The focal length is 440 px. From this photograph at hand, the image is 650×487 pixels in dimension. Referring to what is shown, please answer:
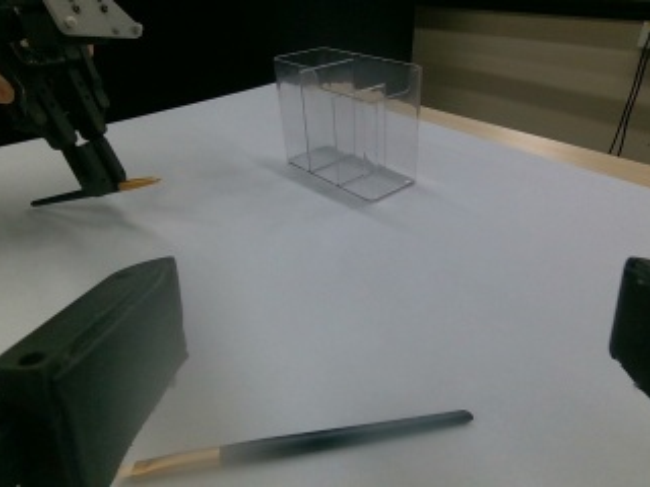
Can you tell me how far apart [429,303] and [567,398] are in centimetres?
8.9

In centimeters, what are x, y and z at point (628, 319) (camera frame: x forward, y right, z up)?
(7.7, 5.6, -1.4)

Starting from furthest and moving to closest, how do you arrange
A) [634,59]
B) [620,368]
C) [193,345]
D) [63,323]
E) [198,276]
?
[634,59] > [198,276] > [193,345] > [620,368] > [63,323]

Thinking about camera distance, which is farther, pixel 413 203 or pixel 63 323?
pixel 413 203

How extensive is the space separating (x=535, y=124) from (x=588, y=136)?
167 mm

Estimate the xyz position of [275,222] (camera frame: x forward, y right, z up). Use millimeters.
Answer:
(357, -39, 17)

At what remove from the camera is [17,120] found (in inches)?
12.23

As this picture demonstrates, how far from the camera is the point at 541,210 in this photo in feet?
1.126

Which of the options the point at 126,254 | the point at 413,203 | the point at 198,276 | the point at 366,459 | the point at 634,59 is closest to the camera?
the point at 366,459

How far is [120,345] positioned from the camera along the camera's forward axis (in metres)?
0.070

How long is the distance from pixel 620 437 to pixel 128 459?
0.213 metres

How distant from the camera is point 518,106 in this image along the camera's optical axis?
1.423 m

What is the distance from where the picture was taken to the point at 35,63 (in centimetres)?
30.9

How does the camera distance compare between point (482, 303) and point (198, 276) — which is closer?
point (482, 303)

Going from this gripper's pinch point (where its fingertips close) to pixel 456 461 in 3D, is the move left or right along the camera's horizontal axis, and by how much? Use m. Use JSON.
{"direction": "right", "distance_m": 0.038}

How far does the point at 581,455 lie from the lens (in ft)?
0.580

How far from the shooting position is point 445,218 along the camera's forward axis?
34.2 cm

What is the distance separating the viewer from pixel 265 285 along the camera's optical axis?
291 mm

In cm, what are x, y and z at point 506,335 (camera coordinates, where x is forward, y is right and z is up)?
(23.6, 10.0, -5.1)

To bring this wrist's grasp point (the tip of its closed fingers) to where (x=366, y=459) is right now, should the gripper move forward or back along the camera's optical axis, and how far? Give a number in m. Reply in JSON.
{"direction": "forward", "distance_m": 0.074}

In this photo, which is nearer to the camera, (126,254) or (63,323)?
(63,323)

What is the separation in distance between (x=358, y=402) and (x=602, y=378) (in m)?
0.121

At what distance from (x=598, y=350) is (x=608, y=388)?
0.025 metres

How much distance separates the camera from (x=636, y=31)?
3.717ft

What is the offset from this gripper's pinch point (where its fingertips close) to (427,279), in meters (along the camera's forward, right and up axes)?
(0.171, 0.050, -0.017)

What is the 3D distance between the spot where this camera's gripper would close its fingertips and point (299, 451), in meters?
0.119

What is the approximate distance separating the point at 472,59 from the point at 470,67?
0.090 ft
